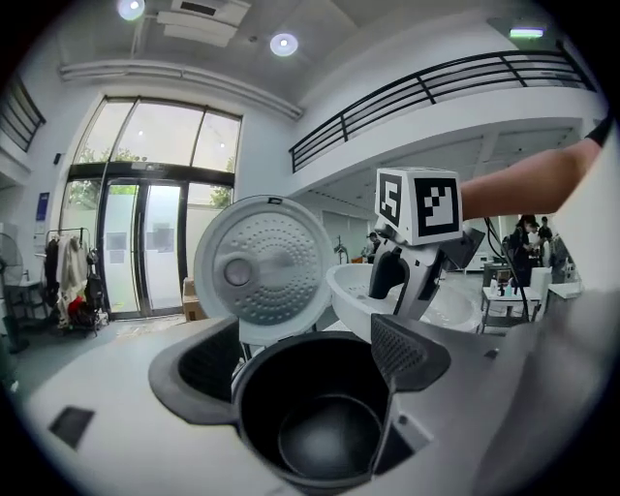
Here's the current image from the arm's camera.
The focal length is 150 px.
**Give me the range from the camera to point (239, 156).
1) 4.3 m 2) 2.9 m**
2

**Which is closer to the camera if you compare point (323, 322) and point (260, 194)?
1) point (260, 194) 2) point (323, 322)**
2

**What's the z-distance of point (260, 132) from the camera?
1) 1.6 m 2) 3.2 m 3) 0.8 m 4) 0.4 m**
2

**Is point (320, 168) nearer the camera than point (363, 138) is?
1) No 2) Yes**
1

